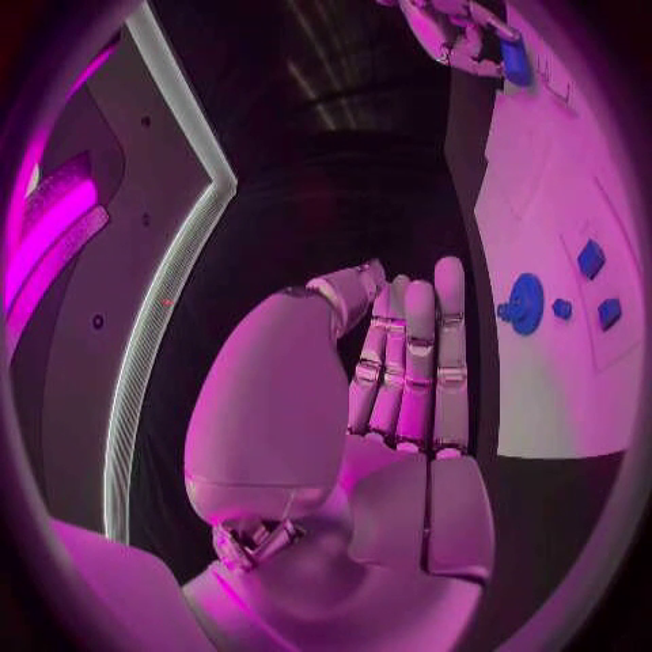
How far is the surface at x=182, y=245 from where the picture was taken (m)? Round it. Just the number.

1.50

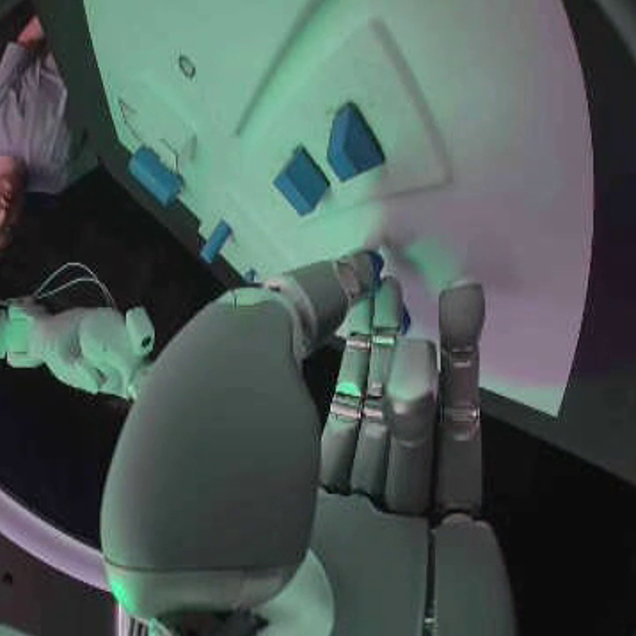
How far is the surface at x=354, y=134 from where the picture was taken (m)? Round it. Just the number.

0.08

